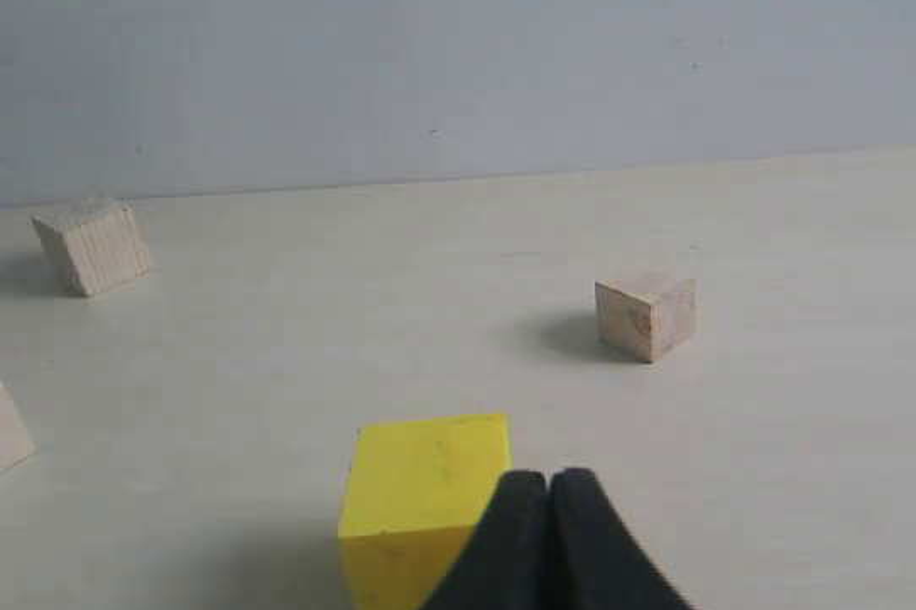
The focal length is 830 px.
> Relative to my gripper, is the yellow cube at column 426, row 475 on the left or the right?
left
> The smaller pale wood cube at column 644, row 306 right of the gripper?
Yes
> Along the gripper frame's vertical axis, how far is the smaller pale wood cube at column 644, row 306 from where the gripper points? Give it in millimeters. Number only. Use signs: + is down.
82
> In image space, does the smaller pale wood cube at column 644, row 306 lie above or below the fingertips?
Above
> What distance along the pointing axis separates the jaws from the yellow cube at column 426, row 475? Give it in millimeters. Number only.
168
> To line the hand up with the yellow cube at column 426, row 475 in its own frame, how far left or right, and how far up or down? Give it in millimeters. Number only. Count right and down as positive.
[-41, 95]
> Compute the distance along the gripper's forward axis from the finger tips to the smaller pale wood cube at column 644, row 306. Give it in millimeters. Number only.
309
